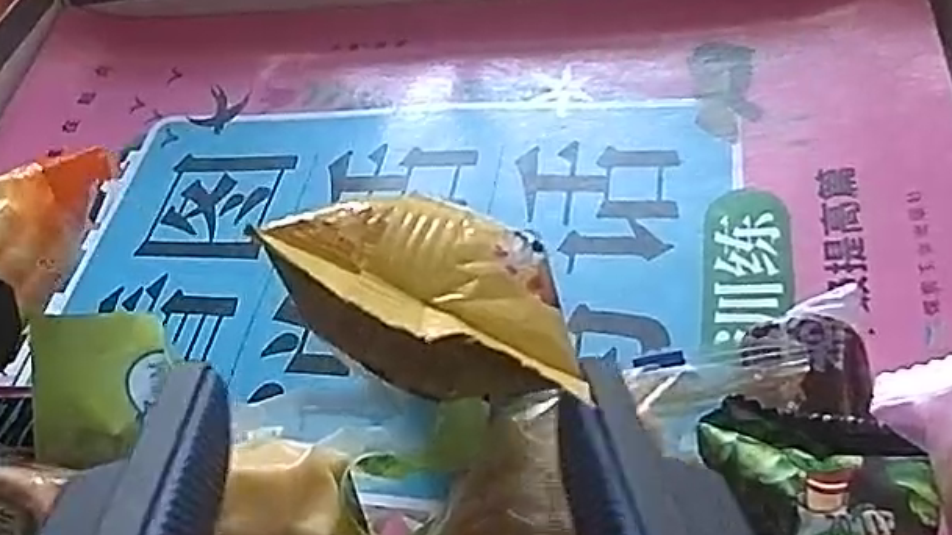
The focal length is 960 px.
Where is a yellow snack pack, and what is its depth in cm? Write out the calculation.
Position in the image: (432, 296)
Edges: (294, 302), (554, 292)
Apparent span = √((554 − 294)² + (302 − 292)²) = 260 px
Physical span ≈ 3.0 cm
Depth = focal length × physical span / apparent span = 960 × 3.0 / 260 = 11.1 cm
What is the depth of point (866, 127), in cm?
21.1
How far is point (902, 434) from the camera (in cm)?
12.6
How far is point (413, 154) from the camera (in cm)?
24.6
